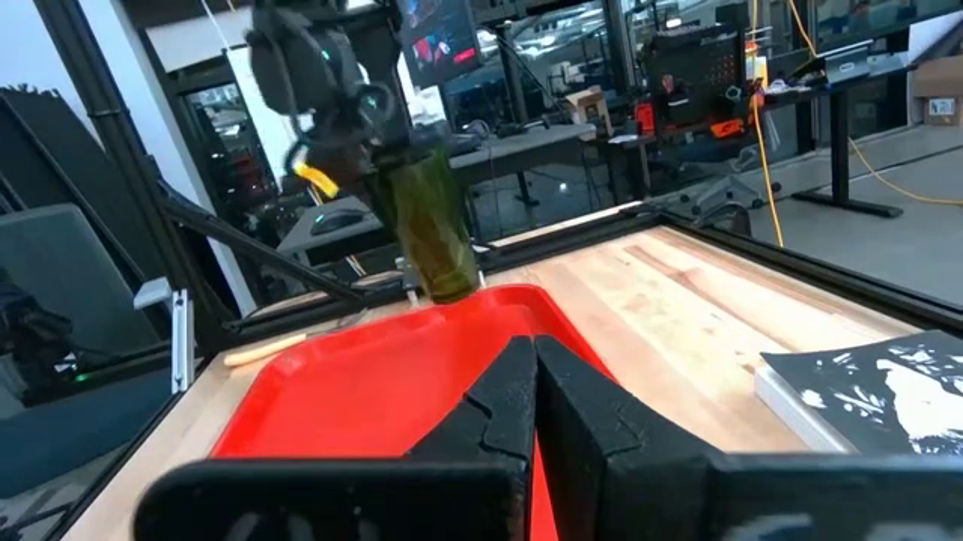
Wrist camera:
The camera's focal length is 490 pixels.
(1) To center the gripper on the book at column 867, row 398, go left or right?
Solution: I'd say right.
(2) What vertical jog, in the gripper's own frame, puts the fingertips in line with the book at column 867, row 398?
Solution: 12.7 centimetres down in the wrist view.
